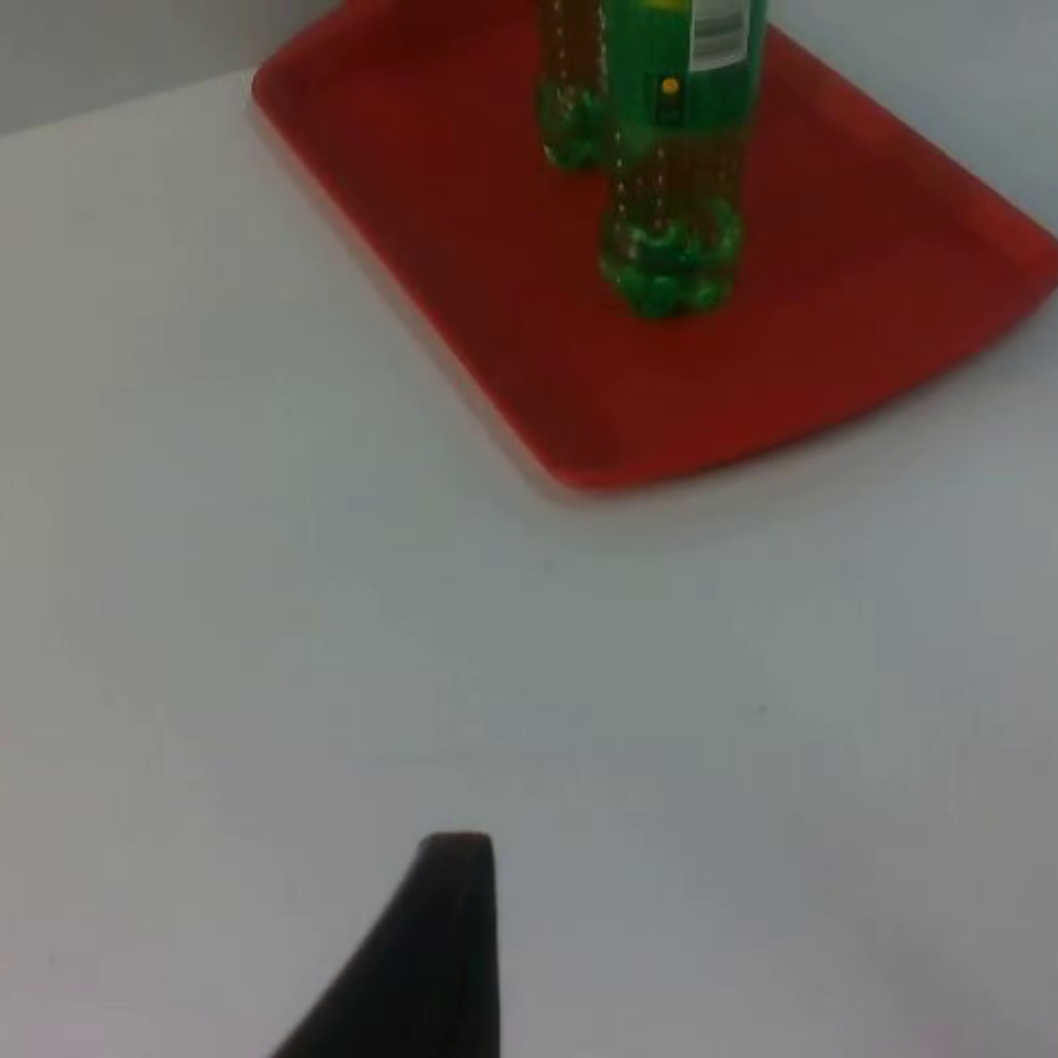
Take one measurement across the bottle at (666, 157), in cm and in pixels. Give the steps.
Actual size ≈ 5.2 cm
Opposite edges: (610, 157), (742, 159)
Size in pixels = √((742 − 610)² + (159 − 157)²) = 132 px
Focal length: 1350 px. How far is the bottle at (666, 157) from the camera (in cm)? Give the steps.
Depth = focal length × actual size / size in pixels = 1350 × 5.2 / 132 = 53.2 cm
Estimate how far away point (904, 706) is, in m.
0.46
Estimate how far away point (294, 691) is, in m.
0.47
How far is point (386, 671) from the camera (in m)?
0.48
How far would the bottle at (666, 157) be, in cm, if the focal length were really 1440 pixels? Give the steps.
Depth = focal length × actual size / size in pixels = 1440 × 5.2 / 132 = 56.7 cm
